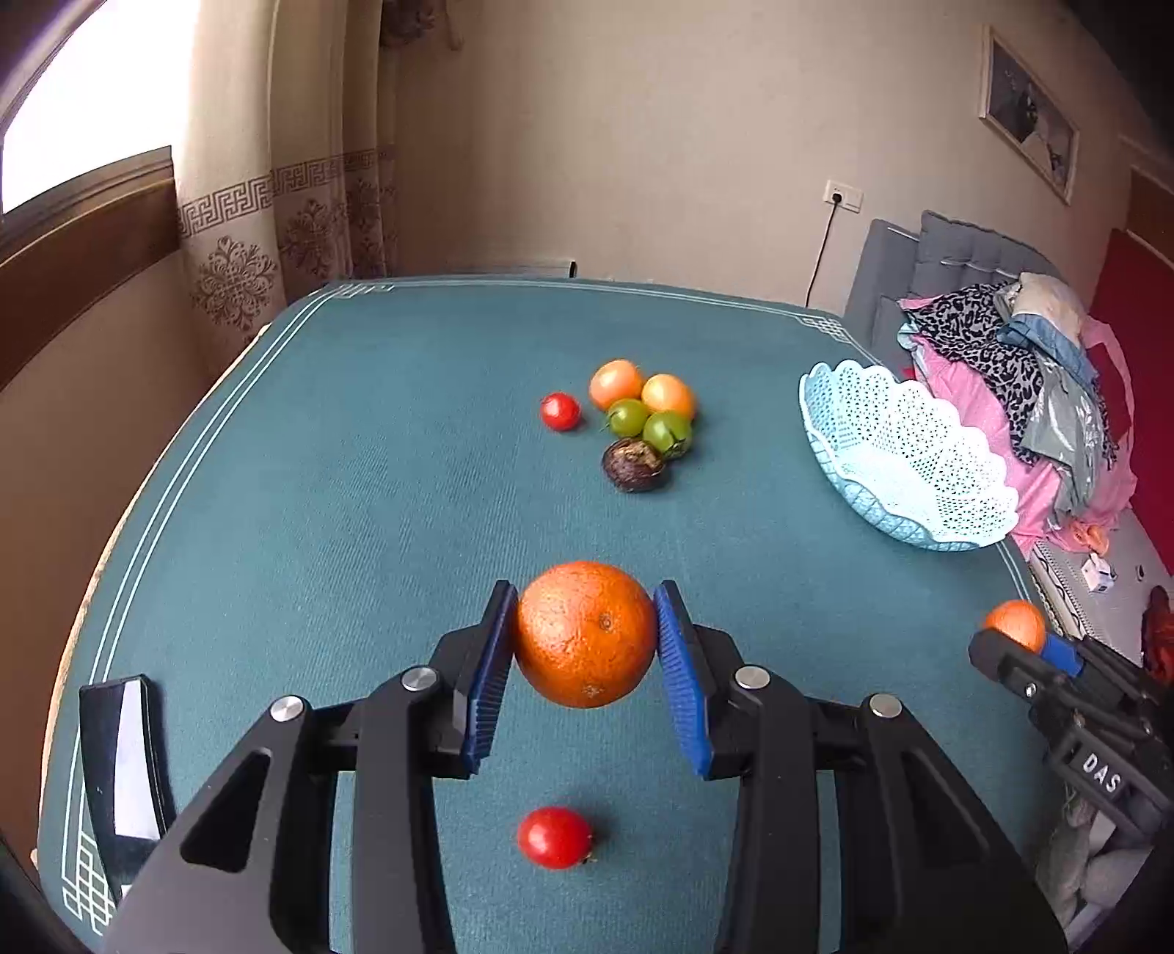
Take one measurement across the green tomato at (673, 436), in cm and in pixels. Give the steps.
Physical size ≈ 3.5 cm
Endpoints: (650, 415), (688, 449)
Size in the image = √((688 - 650)² + (449 - 415)²) = 51 px
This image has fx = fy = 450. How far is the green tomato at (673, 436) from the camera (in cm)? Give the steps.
Depth = focal length · physical size / size in the image = 450 · 3.5 / 51 = 30.9 cm
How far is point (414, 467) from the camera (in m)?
0.286
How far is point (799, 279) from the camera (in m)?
1.455
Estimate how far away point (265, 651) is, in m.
0.182
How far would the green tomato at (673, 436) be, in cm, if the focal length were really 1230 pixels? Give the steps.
Depth = focal length · physical size / size in the image = 1230 · 3.5 / 51 = 84.4 cm
